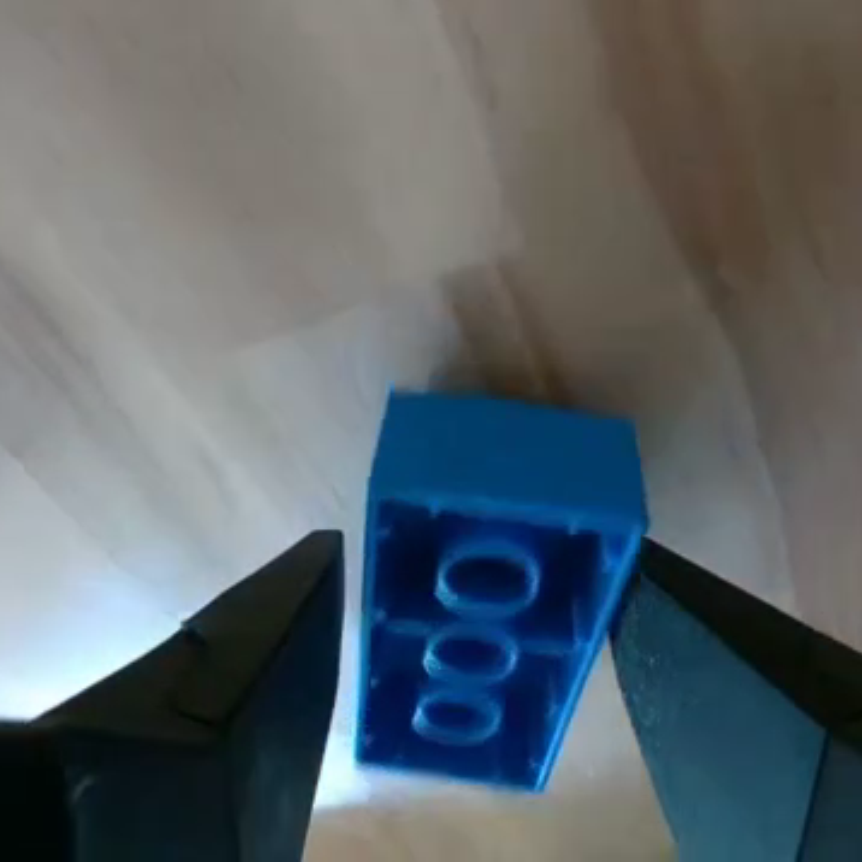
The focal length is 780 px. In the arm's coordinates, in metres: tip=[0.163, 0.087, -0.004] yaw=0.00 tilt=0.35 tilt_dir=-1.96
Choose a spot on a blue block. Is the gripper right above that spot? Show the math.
Blue block: pixel (497, 586)
Spot straight below the gripper: (486, 571)
Offset right in the picture ~ 0.001 m
Offset up in the picture ~ 0.008 m
Picture right, in the arm's axes = (cos(yaw), sin(yaw)) = (cos(0.00), sin(0.00)) = (1.000, 0.000)
Picture up, in the arm's axes = (-sin(yaw), cos(yaw)) = (0.000, 1.000)
Move = offset right * picture right + offset up * picture up = 0.001 * (1.000, 0.000) + 0.008 * (0.000, 1.000) = (0.001, 0.008) m
Target = tip + move = (0.163, 0.087) + (0.001, 0.008) = (0.164, 0.095) m
Length of the move = sqrt(0.001**2 + 0.008**2) = 0.008 m
Lined up (within 0.02 m)? 0.008 < 0.02, so yes
